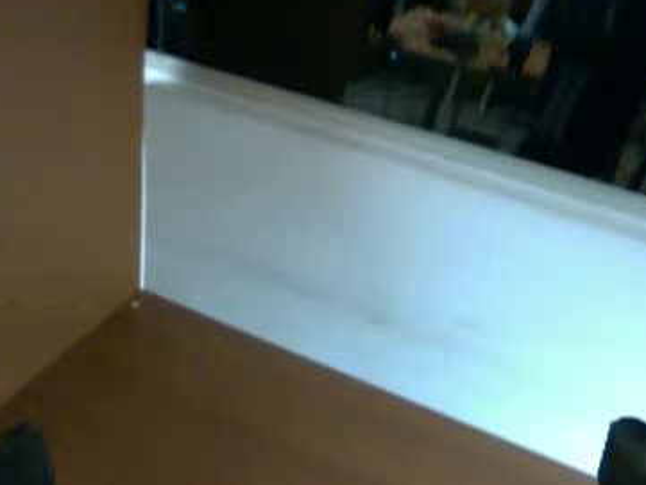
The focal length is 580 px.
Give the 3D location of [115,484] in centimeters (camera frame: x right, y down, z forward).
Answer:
(-24.5, 28.6, 68.5)

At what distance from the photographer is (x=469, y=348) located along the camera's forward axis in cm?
77.3

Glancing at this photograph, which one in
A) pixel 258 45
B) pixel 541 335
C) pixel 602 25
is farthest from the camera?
pixel 602 25

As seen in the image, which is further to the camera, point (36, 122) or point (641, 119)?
point (641, 119)

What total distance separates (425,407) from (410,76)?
1912 mm

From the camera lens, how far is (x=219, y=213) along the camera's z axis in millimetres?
841

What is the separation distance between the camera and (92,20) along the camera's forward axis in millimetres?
665

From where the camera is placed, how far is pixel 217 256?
880 millimetres

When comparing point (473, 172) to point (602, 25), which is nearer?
point (473, 172)

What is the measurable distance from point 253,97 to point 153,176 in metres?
0.22

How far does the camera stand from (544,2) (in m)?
2.18

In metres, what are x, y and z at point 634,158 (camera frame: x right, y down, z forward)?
(1.254, -0.339, 2.310)

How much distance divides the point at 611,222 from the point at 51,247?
0.67 meters

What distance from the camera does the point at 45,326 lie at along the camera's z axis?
2.557 feet

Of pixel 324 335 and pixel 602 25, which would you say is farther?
pixel 602 25

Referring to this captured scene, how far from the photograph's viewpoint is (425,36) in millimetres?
2397

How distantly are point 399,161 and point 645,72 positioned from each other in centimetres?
192.4

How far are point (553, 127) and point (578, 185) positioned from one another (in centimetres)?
189.3

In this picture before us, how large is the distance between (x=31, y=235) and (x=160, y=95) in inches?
9.70

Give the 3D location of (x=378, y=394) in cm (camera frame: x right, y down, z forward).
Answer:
(8.3, 22.7, 86.4)

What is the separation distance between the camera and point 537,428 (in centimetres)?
79.1

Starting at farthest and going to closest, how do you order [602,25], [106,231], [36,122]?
[602,25]
[106,231]
[36,122]

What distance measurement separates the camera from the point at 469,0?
2.27m
